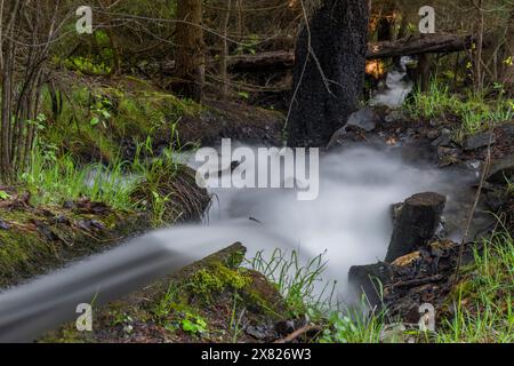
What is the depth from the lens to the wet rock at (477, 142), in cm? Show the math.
Edge pixels: (463, 144), (494, 135)
Real size across the view ~ 34.4 cm
Size in pixels = sqrt((494 - 463)**2 + (144 - 135)**2) = 32 px
Focal length ~ 600 px
Distance = focal length * real size / size in pixels = 600 * 34.4 / 32 = 645.0 cm
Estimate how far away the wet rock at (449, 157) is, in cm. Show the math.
Edge pixels: (437, 156), (458, 156)
Real size across the view ~ 22.2 cm
Size in pixels = 458 - 437 = 21 px
Distance = focal length * real size / size in pixels = 600 * 22.2 / 21 = 634.3 cm
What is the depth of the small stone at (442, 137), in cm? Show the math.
Edge pixels: (448, 129), (434, 146)
Real size across the view ~ 24.6 cm
Size in pixels = sqrt((448 - 434)**2 + (146 - 129)**2) = 22 px
Distance = focal length * real size / size in pixels = 600 * 24.6 / 22 = 670.9 cm
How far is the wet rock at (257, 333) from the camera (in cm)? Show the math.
Edge pixels: (246, 333), (273, 333)
Real size across the view ~ 13.7 cm
Size in pixels = 273 - 246 = 27 px
Distance = focal length * real size / size in pixels = 600 * 13.7 / 27 = 304.4 cm
